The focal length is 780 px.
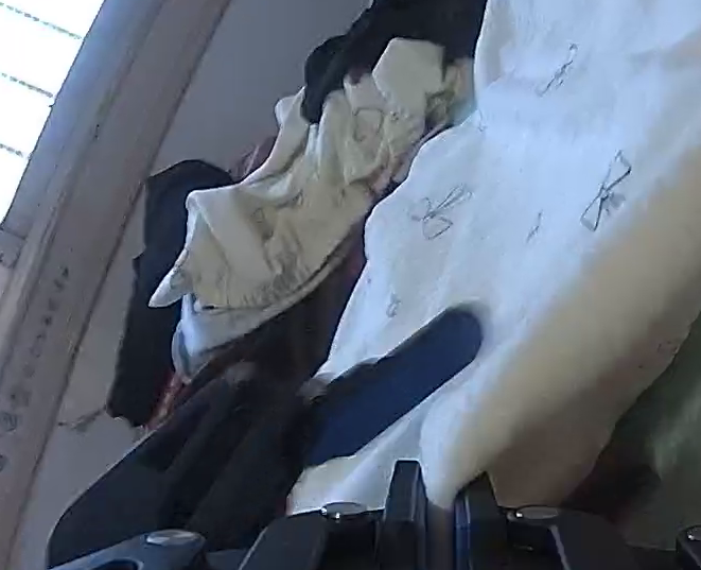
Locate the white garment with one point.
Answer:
(584, 202)

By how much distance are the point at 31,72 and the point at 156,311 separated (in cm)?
60.3

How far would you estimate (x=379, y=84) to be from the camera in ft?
1.828

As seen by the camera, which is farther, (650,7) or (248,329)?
(248,329)

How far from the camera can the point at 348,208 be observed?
582mm

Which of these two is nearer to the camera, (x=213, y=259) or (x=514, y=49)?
(x=514, y=49)

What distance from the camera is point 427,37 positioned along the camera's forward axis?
0.552 m

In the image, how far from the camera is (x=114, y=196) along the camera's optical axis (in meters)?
1.159

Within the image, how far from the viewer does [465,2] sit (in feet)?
1.707

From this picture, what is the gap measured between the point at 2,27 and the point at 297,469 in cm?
132.8

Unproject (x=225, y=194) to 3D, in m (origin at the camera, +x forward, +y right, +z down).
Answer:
(0.596, -0.096, -0.069)

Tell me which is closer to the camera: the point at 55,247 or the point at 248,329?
the point at 248,329

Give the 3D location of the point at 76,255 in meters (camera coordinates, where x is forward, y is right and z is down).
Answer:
(1.144, -0.415, -0.045)

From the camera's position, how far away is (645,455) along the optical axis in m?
0.234

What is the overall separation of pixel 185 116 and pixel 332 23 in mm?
289

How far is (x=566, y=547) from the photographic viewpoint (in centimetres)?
8.4

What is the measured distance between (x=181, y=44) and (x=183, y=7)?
0.210 feet

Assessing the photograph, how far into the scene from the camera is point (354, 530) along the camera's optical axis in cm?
9.8
